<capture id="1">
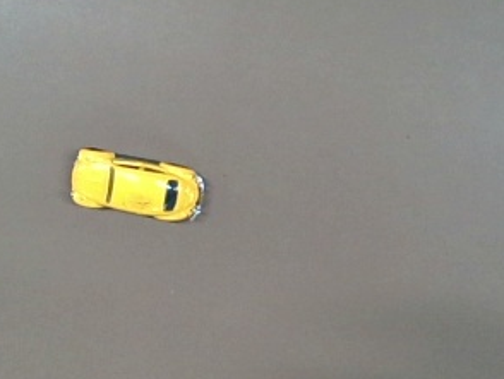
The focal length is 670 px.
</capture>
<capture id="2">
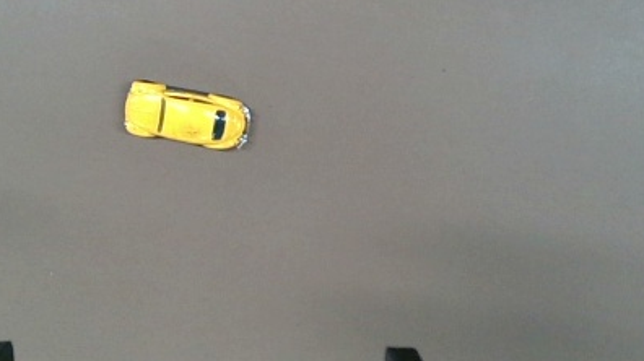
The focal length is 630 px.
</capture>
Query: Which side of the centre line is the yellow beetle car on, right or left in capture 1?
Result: left
